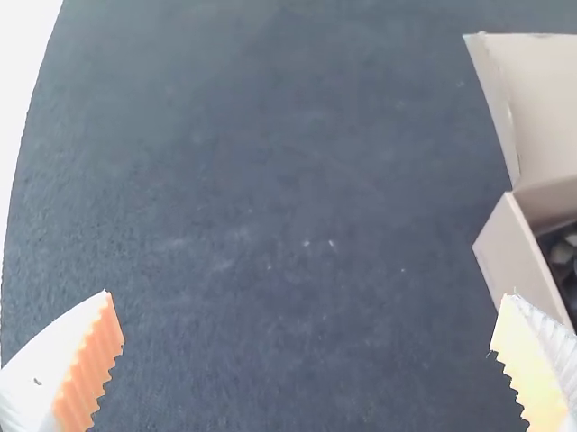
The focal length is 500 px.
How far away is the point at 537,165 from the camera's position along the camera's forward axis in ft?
1.080

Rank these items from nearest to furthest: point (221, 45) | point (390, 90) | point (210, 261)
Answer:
point (210, 261) < point (390, 90) < point (221, 45)

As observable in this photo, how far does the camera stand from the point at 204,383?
340 mm

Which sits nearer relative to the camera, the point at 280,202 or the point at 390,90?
the point at 280,202

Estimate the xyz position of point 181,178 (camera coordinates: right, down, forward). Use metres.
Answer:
(-0.115, -0.041, 0.431)

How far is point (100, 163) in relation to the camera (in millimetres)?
439

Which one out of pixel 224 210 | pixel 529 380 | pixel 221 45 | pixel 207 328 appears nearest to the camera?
pixel 529 380

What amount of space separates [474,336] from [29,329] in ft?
1.208

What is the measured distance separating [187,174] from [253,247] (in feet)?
0.321

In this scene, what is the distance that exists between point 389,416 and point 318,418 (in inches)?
2.03

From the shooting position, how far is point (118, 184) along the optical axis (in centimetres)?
42.6

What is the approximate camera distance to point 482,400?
0.337 meters

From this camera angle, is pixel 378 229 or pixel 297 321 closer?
pixel 297 321

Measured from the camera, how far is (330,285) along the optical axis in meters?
0.383

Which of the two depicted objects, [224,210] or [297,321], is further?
[224,210]

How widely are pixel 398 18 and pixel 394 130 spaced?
0.196 meters

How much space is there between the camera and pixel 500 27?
1.879ft

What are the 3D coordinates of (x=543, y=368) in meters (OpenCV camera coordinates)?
(0.053, 0.033, 0.098)

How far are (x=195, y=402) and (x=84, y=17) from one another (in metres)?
0.538

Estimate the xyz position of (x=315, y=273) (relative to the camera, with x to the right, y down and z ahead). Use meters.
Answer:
(0.003, 0.037, 0.388)

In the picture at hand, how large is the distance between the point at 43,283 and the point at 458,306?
35.0 centimetres

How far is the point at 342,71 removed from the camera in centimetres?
50.7

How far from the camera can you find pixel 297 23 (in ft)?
1.803
